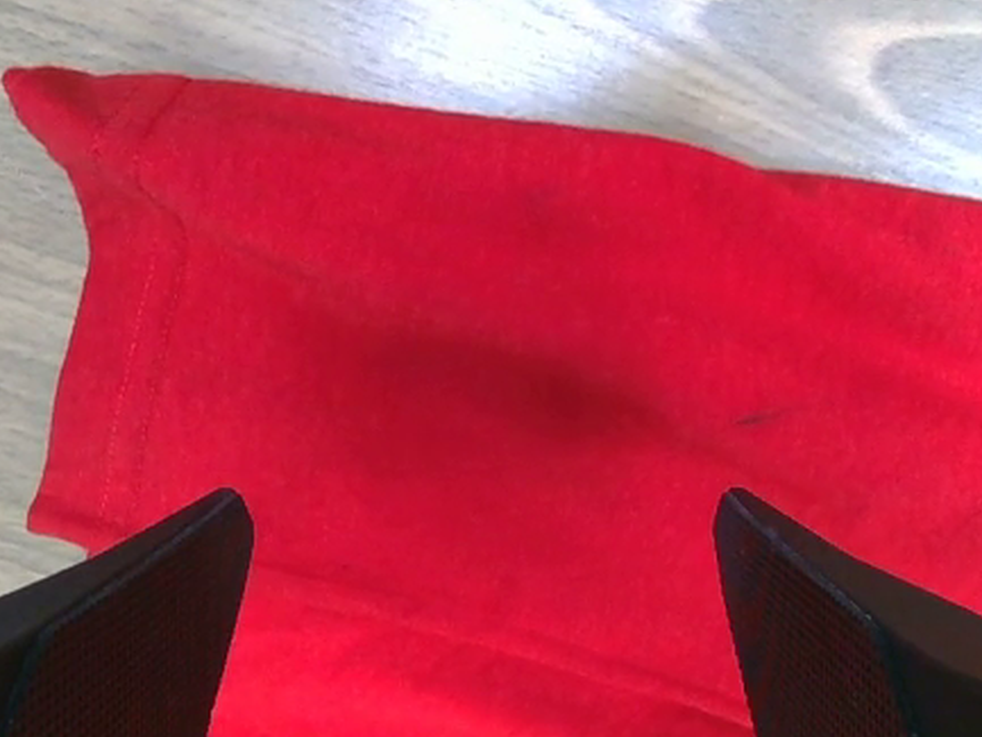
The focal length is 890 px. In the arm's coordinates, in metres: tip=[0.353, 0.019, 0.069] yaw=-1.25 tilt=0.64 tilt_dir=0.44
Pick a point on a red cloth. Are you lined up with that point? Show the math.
Red cloth: at (479, 354)
Spot straight below the gripper: (506, 426)
Offset right in the image ≈ -0.006 m
Offset up in the image ≈ 0.017 m
Image right, in the arm's axes = (cos(yaw), sin(yaw)) = (cos(-1.25), sin(-1.25)) = (0.315, -0.949)
Image up, in the arm's axes = (-sin(yaw), cos(yaw)) = (0.949, 0.315)
Move = offset right × image right + offset up × image up = -0.006 × (0.315, -0.949) + 0.017 × (0.949, 0.315) = (0.014, 0.011) m
New position = tip + move = (0.353, 0.019) + (0.014, 0.011) = (0.367, 0.030) m
Distance to move = √(0.014² + 0.011²) = 0.018 m
Lined up (within 0.02 m)? 0.018 < 0.02, so yes
